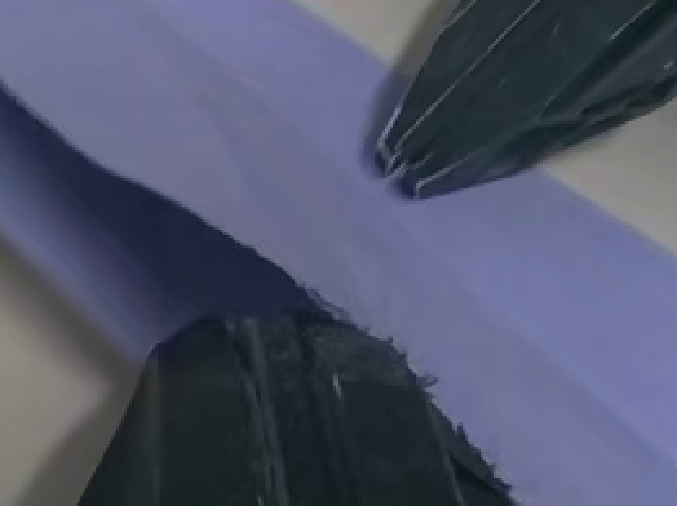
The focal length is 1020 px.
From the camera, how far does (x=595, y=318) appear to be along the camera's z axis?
0.130 m

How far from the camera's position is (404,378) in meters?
0.076

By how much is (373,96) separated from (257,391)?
0.070 m

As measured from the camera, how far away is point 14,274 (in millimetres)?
97

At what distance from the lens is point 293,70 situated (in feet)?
0.426

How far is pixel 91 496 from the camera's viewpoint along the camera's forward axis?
68 millimetres

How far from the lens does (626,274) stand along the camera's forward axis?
13.8cm

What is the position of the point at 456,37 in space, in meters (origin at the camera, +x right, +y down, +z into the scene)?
(0.014, -0.027, 0.131)

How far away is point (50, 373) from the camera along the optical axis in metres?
0.096

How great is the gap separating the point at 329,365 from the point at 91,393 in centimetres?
3.2

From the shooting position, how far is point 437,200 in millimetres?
130

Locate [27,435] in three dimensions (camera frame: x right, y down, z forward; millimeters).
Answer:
(-29, 17, 93)

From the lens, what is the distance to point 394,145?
0.127 metres

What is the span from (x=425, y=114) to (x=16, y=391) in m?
0.061

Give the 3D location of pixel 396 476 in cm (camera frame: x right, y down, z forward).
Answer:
(0.3, 1.4, 6.6)
